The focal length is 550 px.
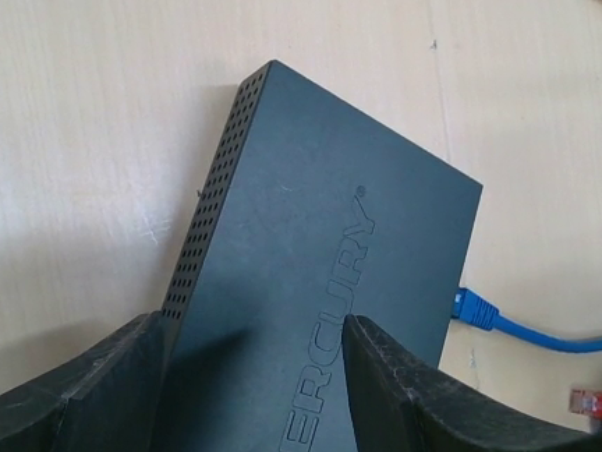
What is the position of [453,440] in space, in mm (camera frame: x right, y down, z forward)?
(18, 25, 62)

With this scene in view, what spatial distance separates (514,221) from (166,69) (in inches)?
6.75

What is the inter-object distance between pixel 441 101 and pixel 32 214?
0.561 ft

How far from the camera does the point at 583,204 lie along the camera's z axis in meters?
0.287

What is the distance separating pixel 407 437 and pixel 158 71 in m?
0.144

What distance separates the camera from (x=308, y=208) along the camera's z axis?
6.91 inches

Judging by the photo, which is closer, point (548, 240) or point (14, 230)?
point (14, 230)

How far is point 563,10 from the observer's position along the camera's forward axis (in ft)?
0.953

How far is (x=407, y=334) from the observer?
0.629 ft

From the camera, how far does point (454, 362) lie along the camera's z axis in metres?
0.235

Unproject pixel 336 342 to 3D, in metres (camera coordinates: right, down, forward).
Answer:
(0.011, 0.038, 0.177)

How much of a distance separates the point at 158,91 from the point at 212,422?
10.6 centimetres

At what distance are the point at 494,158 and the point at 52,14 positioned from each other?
0.625ft

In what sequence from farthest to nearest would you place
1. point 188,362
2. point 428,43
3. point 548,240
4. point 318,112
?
point 548,240
point 428,43
point 318,112
point 188,362

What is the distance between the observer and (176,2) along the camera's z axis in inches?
7.32

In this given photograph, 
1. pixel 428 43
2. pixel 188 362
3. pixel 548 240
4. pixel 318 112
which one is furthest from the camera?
pixel 548 240

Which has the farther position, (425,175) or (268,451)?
(425,175)

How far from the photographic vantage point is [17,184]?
6.14 inches

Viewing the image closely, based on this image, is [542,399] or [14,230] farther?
[542,399]

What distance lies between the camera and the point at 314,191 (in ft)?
0.580

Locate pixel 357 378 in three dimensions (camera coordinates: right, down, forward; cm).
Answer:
(1.3, 3.7, 12.9)

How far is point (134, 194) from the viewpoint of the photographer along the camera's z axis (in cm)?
17.3
